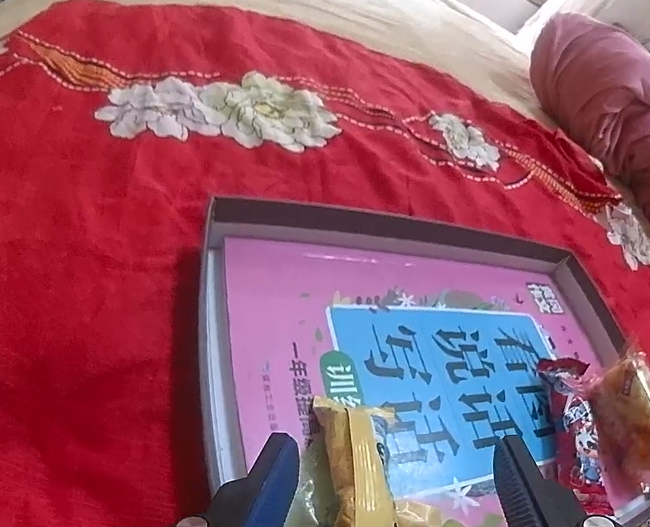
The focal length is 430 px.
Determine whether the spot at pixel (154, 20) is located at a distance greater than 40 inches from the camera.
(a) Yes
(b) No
(b)
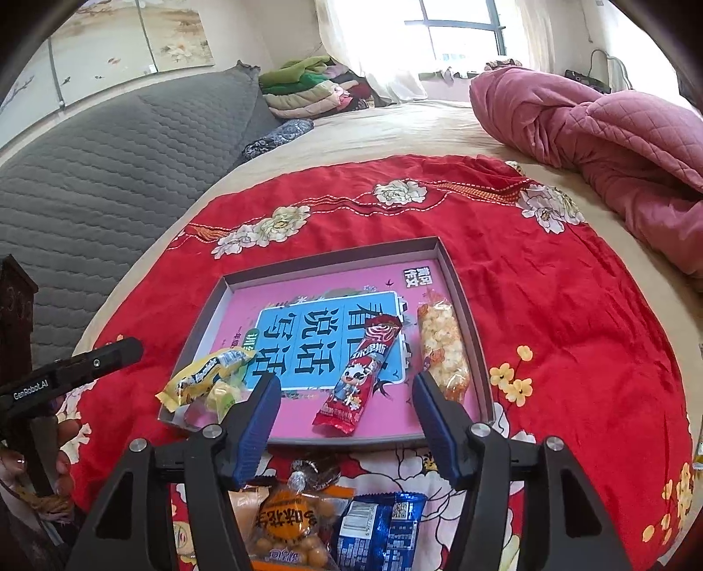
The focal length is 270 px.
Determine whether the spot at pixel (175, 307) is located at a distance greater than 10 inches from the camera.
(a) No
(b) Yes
(b)
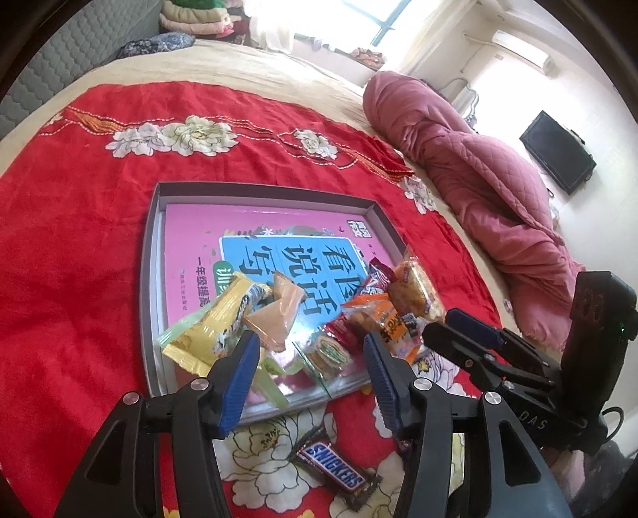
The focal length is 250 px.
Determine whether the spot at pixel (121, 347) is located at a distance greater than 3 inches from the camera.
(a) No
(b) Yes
(b)
